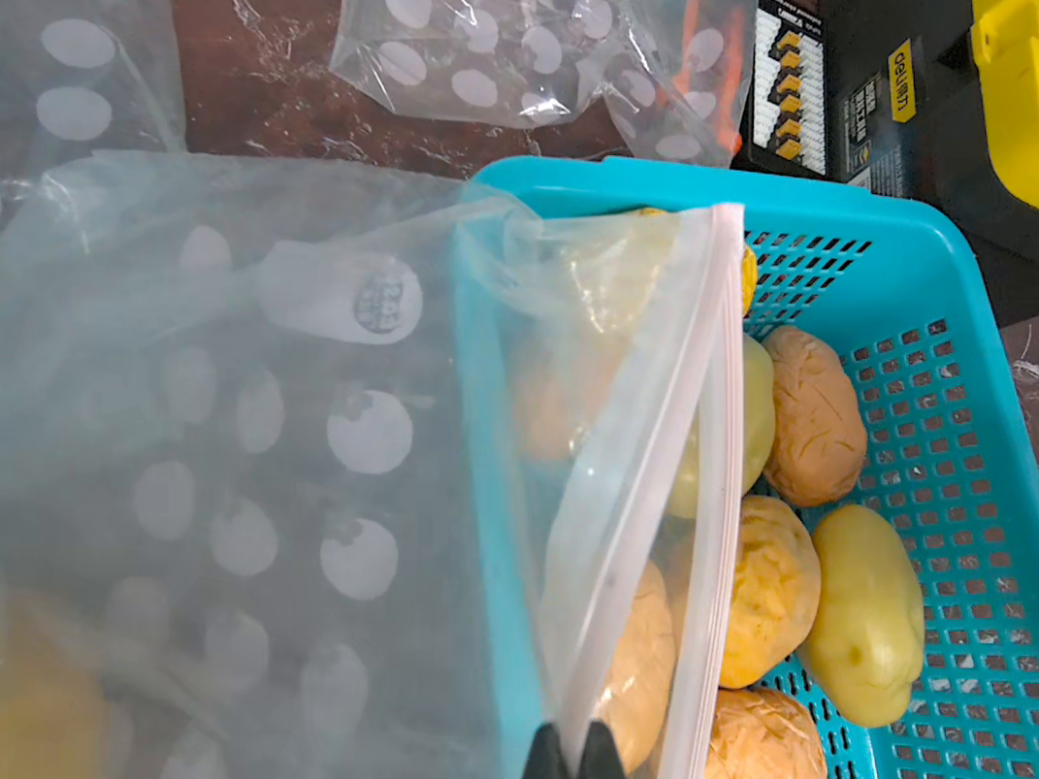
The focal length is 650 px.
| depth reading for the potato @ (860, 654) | 28.8 centimeters |
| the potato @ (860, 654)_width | 4.6 centimeters |
